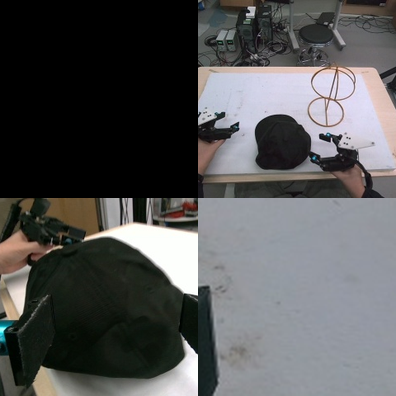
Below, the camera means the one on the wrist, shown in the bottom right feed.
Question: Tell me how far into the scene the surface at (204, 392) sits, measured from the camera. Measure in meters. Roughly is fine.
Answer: It's roughly 0.10 meters from the lens.

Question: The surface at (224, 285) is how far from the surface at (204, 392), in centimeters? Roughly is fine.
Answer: Approximately 12 centimeters.

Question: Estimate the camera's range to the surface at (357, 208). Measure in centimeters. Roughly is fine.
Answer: I'd estimate 26 centimeters.

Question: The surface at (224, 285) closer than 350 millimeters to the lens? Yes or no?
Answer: yes

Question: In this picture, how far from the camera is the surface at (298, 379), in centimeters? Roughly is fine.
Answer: About 17 centimeters from the camera.

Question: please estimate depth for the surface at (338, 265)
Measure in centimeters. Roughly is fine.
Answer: It's 22 centimeters away.

